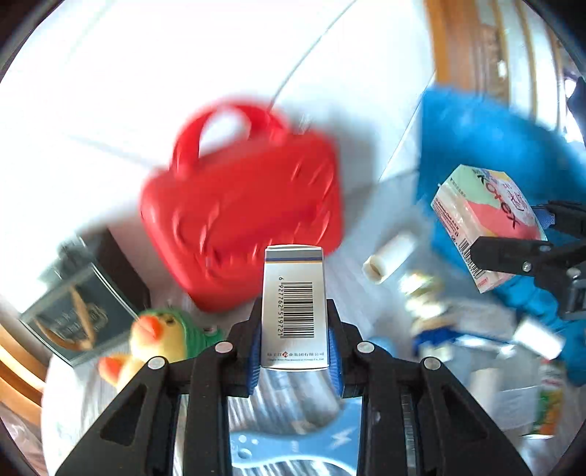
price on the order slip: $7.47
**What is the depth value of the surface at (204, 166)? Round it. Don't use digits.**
Twenty-three centimetres

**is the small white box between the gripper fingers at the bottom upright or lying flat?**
upright

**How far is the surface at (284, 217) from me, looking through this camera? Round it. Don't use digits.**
Twenty-nine centimetres

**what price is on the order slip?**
the order slip says $7.47.

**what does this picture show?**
it shows two black grippers with small packages above a messy surface covered in colourful objects.

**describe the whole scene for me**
two black robot grippers are working over a cluttered pale surface, one at the bottom centre and another coming in from the right, each with a small box. behind them are a red case with a handle, a dark box, a green and orange toy-like object and a big blue container. the background is blurry, with a white wall or panel behind the items.

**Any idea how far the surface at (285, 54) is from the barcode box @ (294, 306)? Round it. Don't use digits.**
Forty-five centimetres

